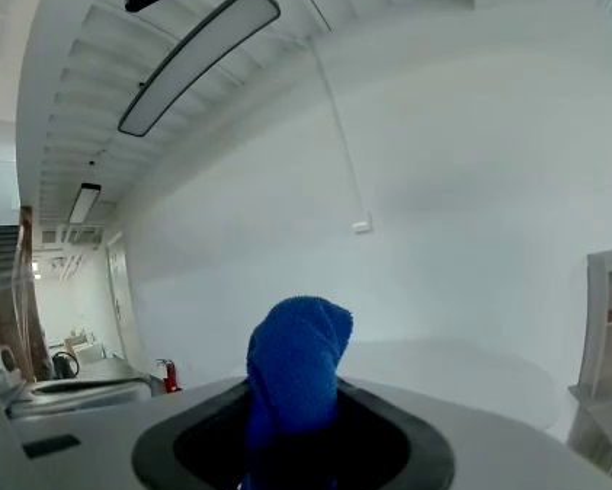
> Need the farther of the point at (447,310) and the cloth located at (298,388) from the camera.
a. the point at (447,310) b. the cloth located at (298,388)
a. the point at (447,310)
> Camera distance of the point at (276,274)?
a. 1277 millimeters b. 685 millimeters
a. 1277 millimeters
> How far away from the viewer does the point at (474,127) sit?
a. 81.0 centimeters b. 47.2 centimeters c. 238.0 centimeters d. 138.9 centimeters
a. 81.0 centimeters
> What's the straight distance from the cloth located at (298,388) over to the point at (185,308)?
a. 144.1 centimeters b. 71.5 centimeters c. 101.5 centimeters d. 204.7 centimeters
d. 204.7 centimeters
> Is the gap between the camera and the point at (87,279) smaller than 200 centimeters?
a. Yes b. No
b. No
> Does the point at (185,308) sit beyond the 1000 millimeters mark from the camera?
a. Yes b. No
a. Yes
